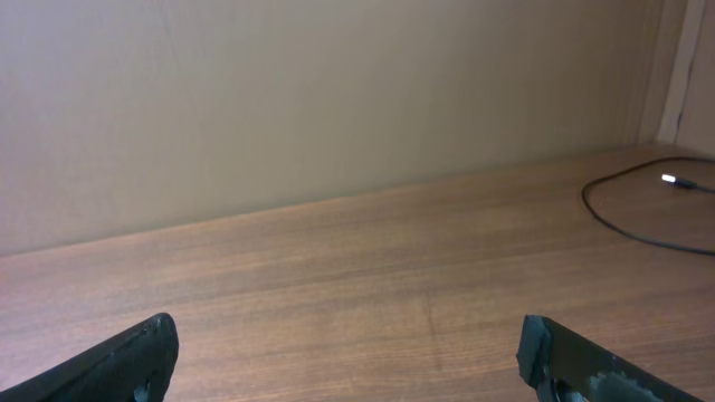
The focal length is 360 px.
I'm wondering how far the point at column 288, row 326 is from the point at column 322, row 262. [inches]
Answer:
4.3 inches
Estimate the distance that separates the point at column 113, row 92 and the point at column 28, row 254. [inches]
Answer:
14.0 inches
What's the depth to the point at column 503, row 28 in inches?
Answer:
21.7 inches
Compared with the point at column 46, row 334, is the point at column 288, row 326 closer to the camera? Yes or no?
Answer:
yes
Tell me how far it is between the point at column 617, row 25 and the point at column 503, row 28. [inches]
Answer:
7.1 inches
